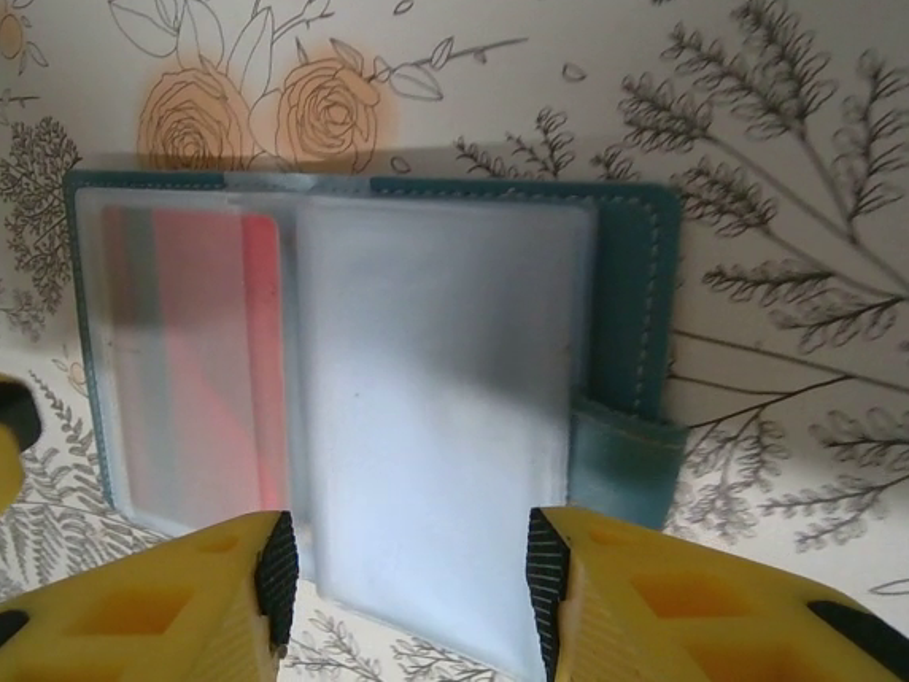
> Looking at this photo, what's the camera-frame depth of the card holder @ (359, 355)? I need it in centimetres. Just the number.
12.6
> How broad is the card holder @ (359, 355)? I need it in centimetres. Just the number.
9.8
